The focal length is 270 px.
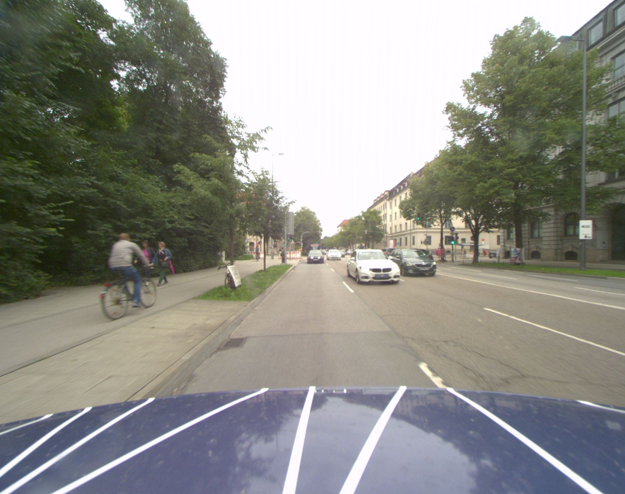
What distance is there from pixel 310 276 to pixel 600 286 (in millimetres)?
14483

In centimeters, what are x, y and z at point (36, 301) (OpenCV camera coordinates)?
(-817, 162, 790)

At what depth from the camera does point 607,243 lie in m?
23.7

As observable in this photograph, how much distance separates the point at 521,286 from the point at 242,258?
2787cm

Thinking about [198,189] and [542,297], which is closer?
[198,189]

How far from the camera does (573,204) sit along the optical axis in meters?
22.8

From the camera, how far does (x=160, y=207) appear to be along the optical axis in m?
12.9

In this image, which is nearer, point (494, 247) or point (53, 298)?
point (53, 298)

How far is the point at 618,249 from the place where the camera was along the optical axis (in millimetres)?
23047

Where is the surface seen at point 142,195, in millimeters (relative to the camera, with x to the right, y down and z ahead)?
(-7908, -2367, 12486)

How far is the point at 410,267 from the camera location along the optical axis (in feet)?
47.8

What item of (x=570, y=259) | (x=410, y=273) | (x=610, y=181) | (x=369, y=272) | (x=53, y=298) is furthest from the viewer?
(x=570, y=259)

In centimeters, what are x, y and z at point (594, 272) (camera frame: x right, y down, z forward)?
(2043, 187, 1942)

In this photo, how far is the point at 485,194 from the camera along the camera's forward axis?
63.1 feet

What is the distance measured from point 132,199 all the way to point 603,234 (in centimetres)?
3549

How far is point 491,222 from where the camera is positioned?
93.6ft

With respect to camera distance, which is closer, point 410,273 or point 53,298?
point 53,298

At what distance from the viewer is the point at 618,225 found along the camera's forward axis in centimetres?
2307

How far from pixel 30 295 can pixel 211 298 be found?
494 centimetres

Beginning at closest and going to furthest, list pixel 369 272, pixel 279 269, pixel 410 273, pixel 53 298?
pixel 53 298 < pixel 369 272 < pixel 410 273 < pixel 279 269

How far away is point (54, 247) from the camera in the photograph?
9861 mm

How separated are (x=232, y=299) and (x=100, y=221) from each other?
7.31 m

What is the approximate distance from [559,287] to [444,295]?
7049mm
